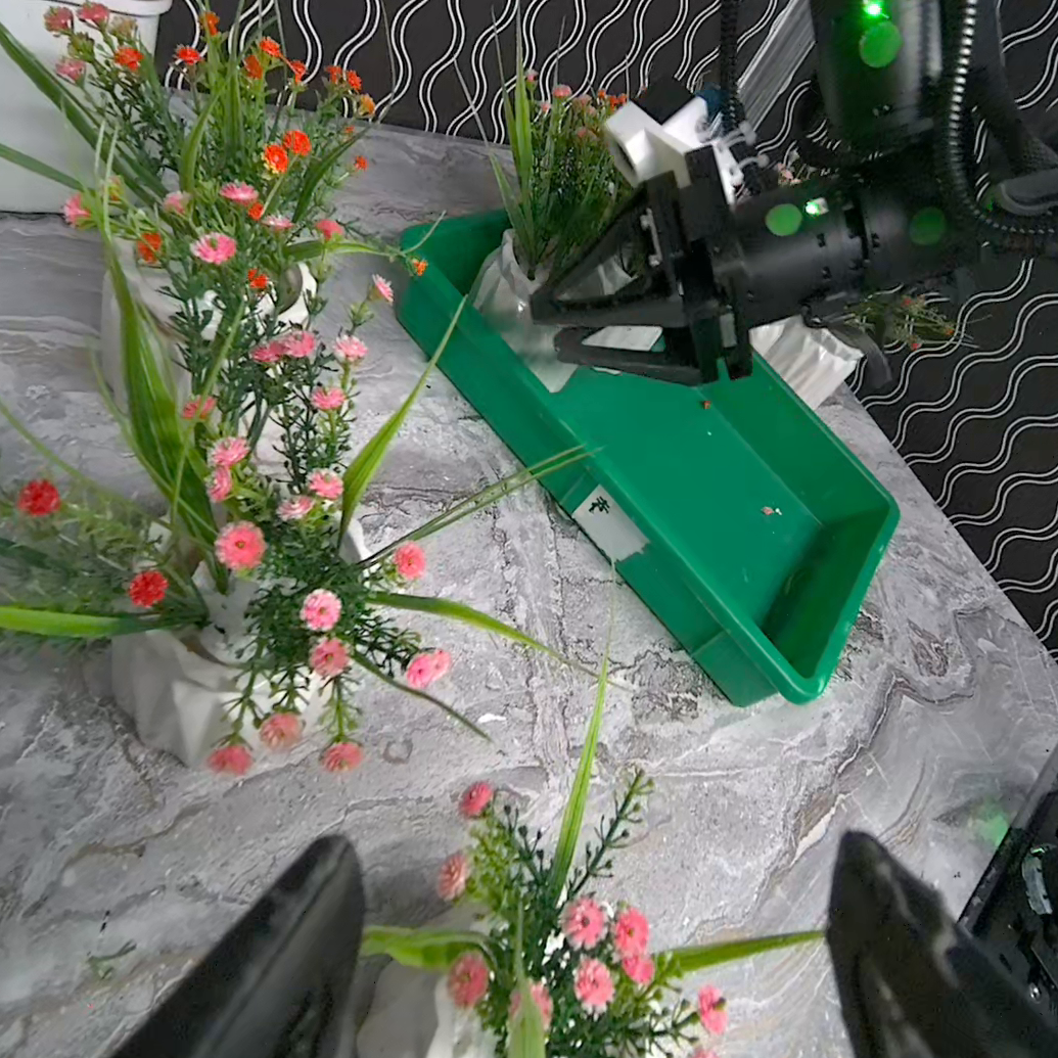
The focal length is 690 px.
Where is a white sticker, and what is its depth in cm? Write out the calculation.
Pixel: (604, 520)
Edge pixels: (584, 498), (634, 555)
Apparent span = √((634 − 584)² + (555 − 498)²) = 76 px
Actual span ≈ 4.6 cm
Depth = focal length × actual span / apparent span = 690 × 4.6 / 76 = 41.8 cm
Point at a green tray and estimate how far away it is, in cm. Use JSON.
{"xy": [720, 495], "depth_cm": 56.4}
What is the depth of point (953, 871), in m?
0.467
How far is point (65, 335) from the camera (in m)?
0.352
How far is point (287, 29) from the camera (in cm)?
54.2
